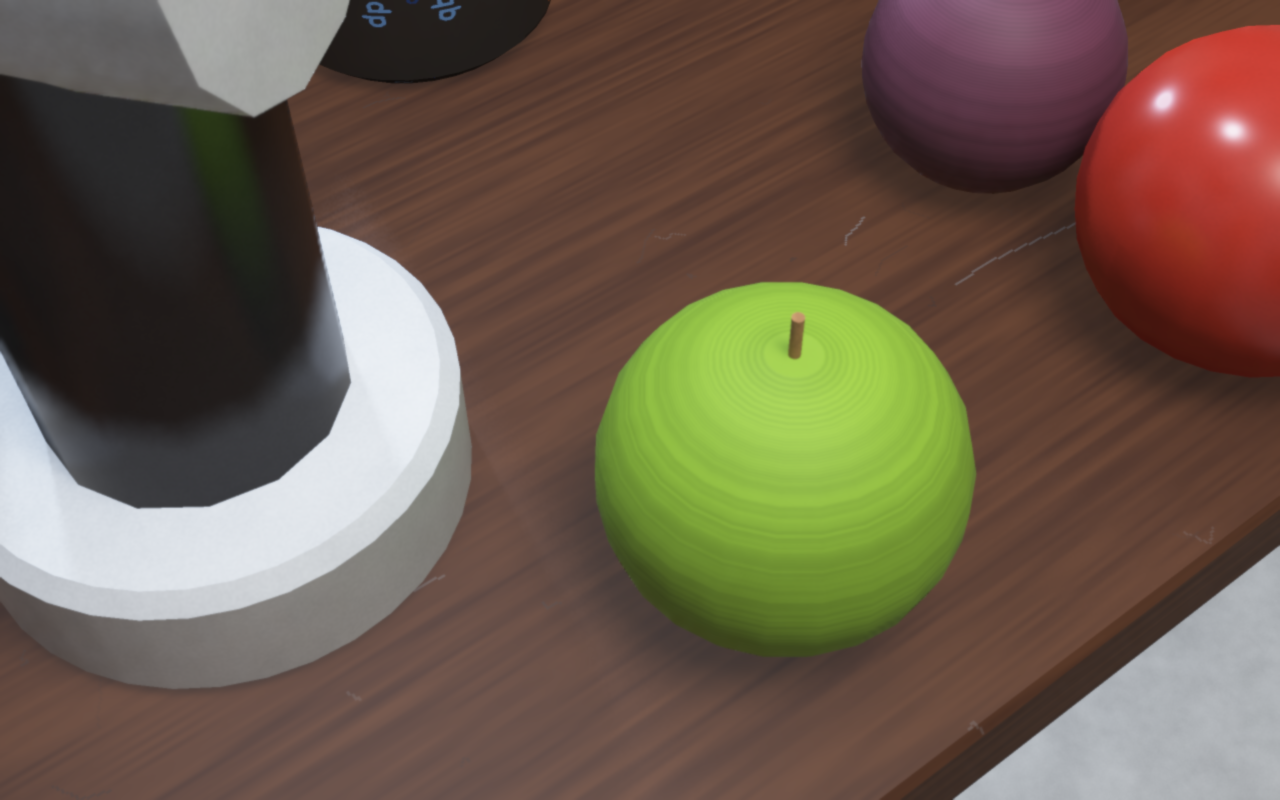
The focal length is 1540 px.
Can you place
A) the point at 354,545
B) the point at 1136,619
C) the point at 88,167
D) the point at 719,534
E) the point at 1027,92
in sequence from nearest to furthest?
the point at 88,167
the point at 719,534
the point at 354,545
the point at 1136,619
the point at 1027,92

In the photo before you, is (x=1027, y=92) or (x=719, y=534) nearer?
(x=719, y=534)

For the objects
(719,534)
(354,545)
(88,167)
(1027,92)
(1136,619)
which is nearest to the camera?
(88,167)

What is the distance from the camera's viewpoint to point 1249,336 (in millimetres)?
333

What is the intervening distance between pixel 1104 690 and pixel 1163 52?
2.483ft

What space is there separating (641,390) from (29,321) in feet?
0.362

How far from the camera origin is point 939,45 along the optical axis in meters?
0.368

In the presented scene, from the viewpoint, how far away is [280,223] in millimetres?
275

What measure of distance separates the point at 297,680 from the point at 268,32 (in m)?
0.150

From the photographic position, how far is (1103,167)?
0.346 meters

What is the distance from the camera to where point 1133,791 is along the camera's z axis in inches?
41.93

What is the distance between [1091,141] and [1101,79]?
2.3 cm

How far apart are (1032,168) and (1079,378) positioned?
0.054 meters

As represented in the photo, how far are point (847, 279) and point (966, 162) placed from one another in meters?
0.041

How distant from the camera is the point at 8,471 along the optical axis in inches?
12.32

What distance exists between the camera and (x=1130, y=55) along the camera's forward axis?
449 mm

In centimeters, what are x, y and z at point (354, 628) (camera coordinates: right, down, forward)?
(-6.0, 4.8, 32.0)

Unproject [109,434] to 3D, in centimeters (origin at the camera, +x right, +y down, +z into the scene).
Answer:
(-10.0, 0.6, 28.8)

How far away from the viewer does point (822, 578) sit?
278mm

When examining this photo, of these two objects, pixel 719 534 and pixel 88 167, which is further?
pixel 719 534

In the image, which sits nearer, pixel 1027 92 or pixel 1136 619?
pixel 1136 619

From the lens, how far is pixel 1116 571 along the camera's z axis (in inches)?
13.26

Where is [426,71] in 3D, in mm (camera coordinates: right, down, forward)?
(-60, -93, 434)
